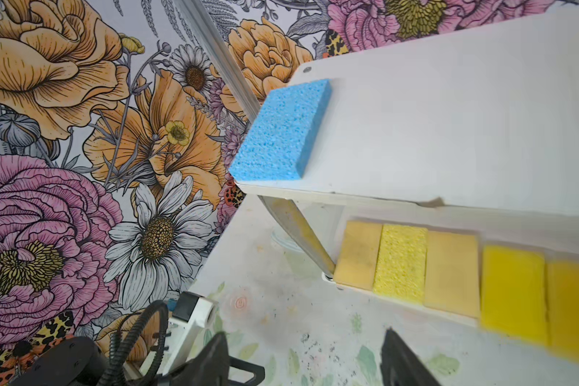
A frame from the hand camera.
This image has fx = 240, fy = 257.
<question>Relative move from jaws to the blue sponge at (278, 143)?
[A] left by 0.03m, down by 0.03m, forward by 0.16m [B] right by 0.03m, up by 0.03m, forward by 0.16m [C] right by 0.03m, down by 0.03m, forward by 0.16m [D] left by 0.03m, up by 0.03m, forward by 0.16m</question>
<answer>D</answer>
